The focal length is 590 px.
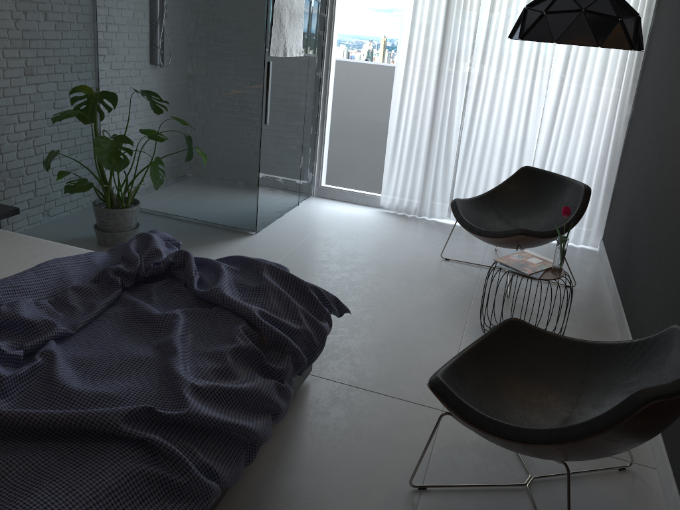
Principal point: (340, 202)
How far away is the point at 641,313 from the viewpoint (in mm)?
3049

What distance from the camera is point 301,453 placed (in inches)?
87.8

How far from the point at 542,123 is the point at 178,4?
2888 millimetres

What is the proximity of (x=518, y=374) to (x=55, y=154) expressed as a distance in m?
2.93

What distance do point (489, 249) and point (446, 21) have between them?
1.82 meters

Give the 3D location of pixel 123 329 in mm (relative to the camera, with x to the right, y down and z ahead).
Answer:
(-738, 430, 1997)

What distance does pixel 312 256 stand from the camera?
4091 millimetres

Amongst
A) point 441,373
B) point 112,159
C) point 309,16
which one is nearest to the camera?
point 441,373

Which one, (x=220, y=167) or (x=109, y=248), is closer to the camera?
(x=109, y=248)

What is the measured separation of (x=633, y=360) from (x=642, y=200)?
1658 mm

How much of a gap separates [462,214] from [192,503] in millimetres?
2883

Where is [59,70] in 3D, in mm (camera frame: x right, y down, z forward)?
(-1981, -931, 4141)

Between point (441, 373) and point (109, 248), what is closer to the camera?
point (441, 373)

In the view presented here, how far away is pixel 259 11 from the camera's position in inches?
156

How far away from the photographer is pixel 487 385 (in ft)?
7.33

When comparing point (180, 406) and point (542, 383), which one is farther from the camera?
point (542, 383)

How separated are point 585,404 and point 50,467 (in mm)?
1740

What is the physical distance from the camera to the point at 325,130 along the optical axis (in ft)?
17.4

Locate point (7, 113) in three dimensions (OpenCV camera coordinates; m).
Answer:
(-2.15, -0.58, 3.79)

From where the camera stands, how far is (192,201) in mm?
4515

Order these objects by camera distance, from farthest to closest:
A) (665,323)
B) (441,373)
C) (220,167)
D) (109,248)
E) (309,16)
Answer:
(309,16) > (220,167) > (109,248) > (665,323) > (441,373)

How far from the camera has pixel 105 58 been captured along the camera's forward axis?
4.43 meters

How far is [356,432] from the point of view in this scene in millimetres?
2370
